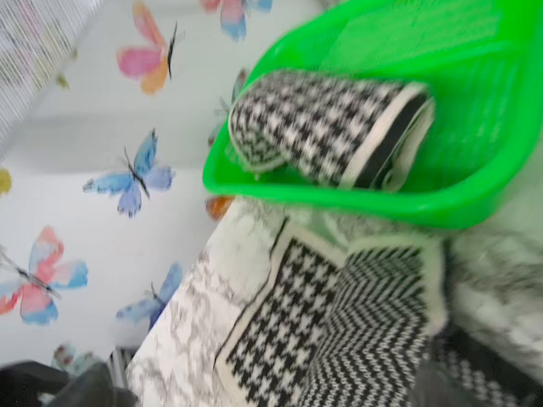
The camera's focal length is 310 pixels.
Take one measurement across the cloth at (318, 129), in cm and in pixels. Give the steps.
True size ≈ 23.4 cm
Endpoints: (228, 120), (423, 140)
Size in the image = √((423 - 228)² + (140 - 120)²) = 196 px
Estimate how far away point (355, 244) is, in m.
0.313
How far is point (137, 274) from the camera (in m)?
0.567
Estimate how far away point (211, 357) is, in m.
0.400
